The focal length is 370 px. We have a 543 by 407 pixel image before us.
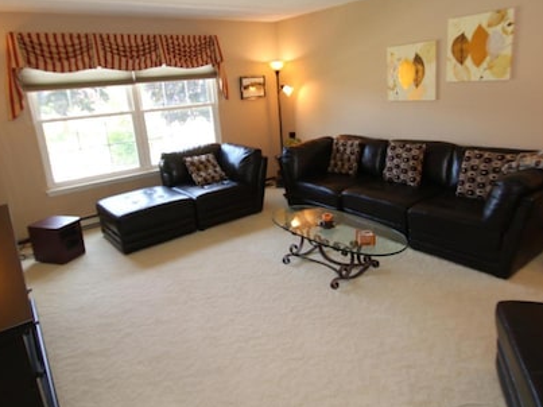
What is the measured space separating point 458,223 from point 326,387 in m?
1.68

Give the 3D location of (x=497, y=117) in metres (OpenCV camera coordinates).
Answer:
(2.15, -0.82, 3.33)

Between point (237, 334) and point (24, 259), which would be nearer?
point (237, 334)

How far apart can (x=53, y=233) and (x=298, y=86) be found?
3.65m

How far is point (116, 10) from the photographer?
381cm

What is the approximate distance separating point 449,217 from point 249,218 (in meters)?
2.21

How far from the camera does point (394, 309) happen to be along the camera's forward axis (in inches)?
99.8

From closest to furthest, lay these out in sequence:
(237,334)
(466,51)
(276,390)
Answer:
(276,390) → (237,334) → (466,51)

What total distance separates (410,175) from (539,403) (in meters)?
2.61

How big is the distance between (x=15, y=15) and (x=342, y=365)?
14.2 ft

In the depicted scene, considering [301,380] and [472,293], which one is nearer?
[301,380]

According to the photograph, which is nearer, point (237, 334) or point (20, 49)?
point (237, 334)

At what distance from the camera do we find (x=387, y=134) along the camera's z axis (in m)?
4.32

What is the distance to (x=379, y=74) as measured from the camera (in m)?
4.20

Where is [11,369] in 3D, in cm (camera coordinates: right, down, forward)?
(-89, 57, 135)

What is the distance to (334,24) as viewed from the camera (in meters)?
4.52

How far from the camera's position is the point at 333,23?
453cm

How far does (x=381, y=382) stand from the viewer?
1.98 meters

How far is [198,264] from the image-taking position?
3362 mm

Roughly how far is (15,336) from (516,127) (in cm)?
384

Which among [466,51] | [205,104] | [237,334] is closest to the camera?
[237,334]

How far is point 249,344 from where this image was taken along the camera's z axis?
234 centimetres

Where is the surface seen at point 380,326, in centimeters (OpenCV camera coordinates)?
(70, 77, 238)
